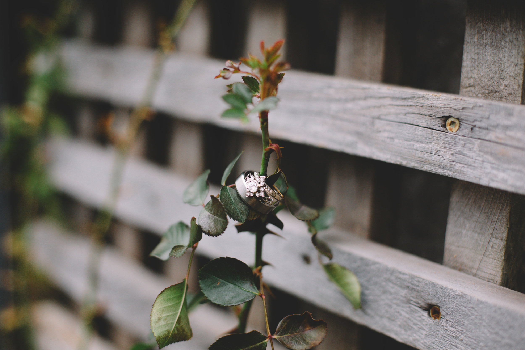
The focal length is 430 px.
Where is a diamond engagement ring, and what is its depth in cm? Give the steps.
Location: (257, 192)
Edges: (238, 177), (276, 206)
Span in the image = sqrt((276 - 238)^2 + (206 - 177)^2) = 48 px
Physical span ≈ 2.3 cm
Depth = focal length * physical span / span in the image = 430 * 2.3 / 48 = 20.6 cm
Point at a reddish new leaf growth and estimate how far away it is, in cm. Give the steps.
Location: (261, 68)
Edges: (215, 76), (289, 65)
Span in the image = sqrt((289 - 215)^2 + (76 - 65)^2) = 75 px
Physical span ≈ 3.4 cm
Depth = focal length * physical span / span in the image = 430 * 3.4 / 75 = 19.5 cm
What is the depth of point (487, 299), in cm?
21.5
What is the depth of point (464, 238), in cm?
24.2
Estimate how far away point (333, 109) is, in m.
0.27
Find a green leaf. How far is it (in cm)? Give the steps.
Location: (227, 282)
Edges: (199, 273), (258, 290)
Span in the image = sqrt((258 - 199)^2 + (290 - 273)^2) = 61 px
Physical span ≈ 3.0 cm
Depth = focal length * physical span / span in the image = 430 * 3.0 / 61 = 21.1 cm
